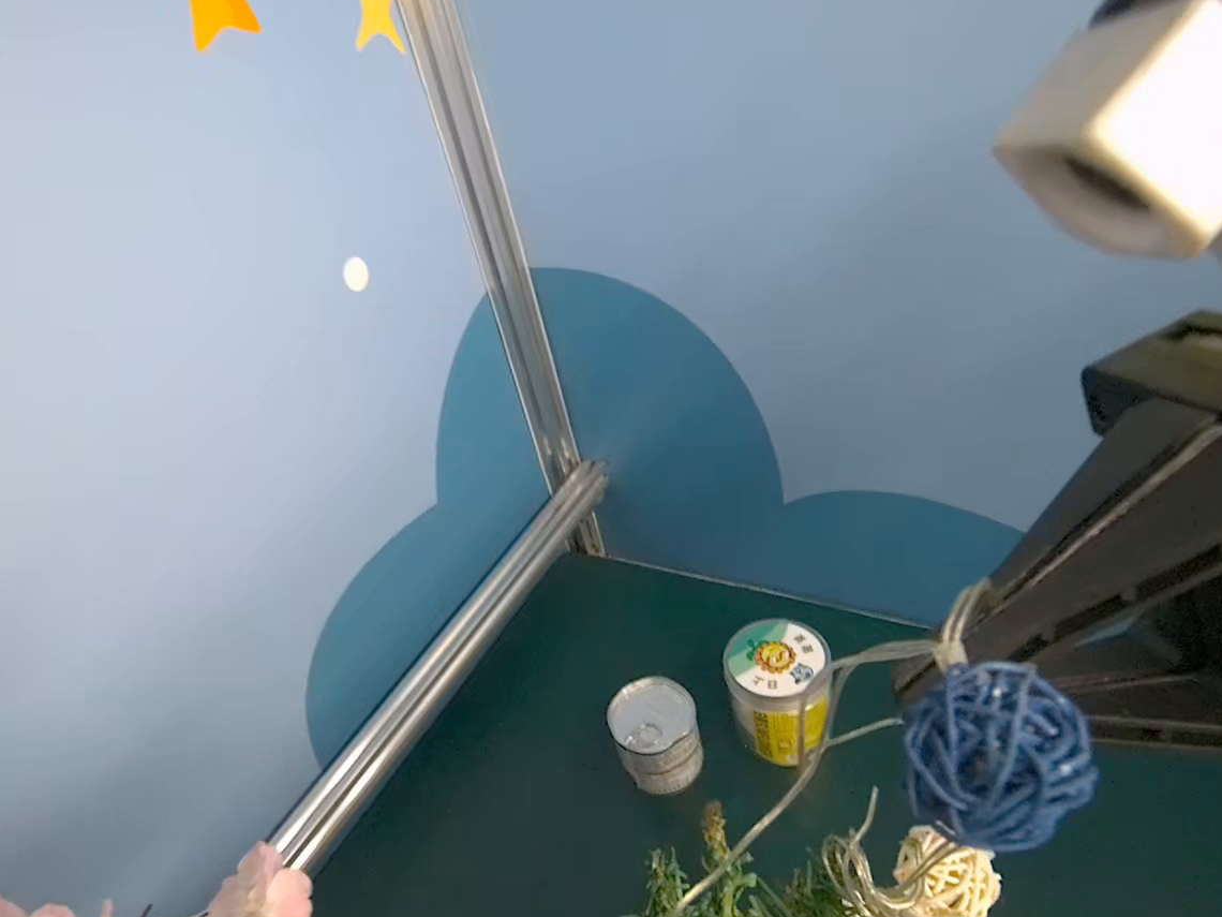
**Give an estimate of the distance between the silver can at (655, 733) and the blue ball at (998, 750). [centimeters] Digits only.**
47.7

**How far away does the blue ball sit from the point where this was shot? [centimeters] Digits only.**
13.5

**How much jaw opening does the silver can at (655, 733) require? [centimeters] Digits only.**
6.8

